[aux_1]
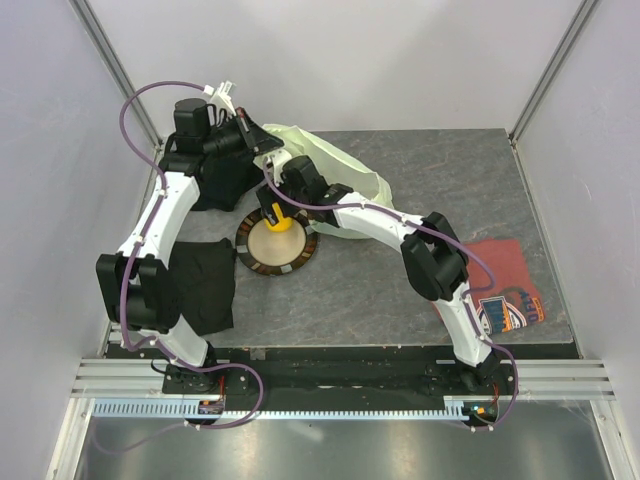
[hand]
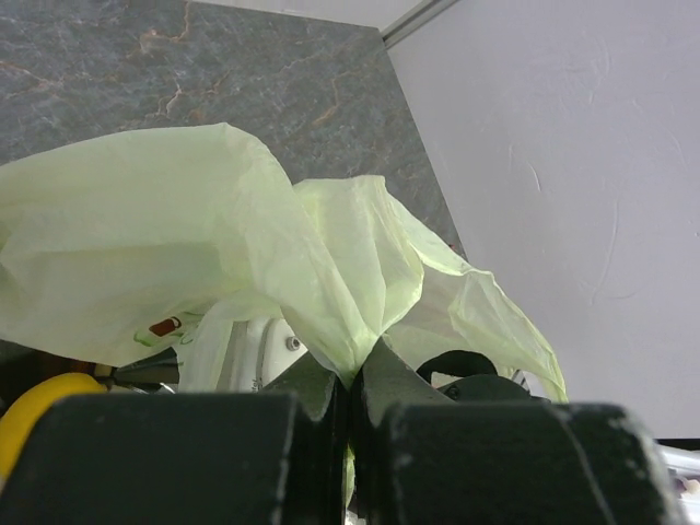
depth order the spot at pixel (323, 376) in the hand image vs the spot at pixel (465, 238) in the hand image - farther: spot at pixel (465, 238) in the hand image
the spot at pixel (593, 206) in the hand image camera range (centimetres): 74.3
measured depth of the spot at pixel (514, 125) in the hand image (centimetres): 77.4
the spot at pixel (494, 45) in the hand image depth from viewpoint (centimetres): 75.0
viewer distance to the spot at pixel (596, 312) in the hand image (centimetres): 79.8
